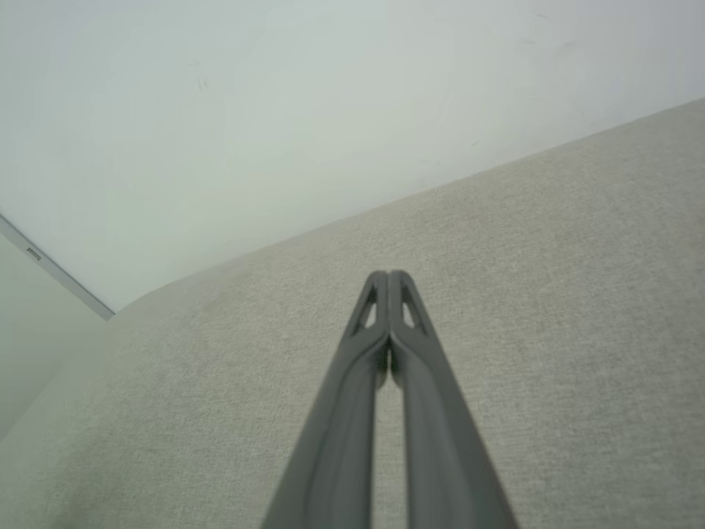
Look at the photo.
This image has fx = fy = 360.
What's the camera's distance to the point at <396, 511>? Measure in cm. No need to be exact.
19cm

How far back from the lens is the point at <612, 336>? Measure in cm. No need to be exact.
20cm

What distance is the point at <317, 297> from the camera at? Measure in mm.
372mm

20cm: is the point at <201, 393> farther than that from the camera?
yes

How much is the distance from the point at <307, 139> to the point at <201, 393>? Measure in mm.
454mm

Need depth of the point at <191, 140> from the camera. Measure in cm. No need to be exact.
69cm

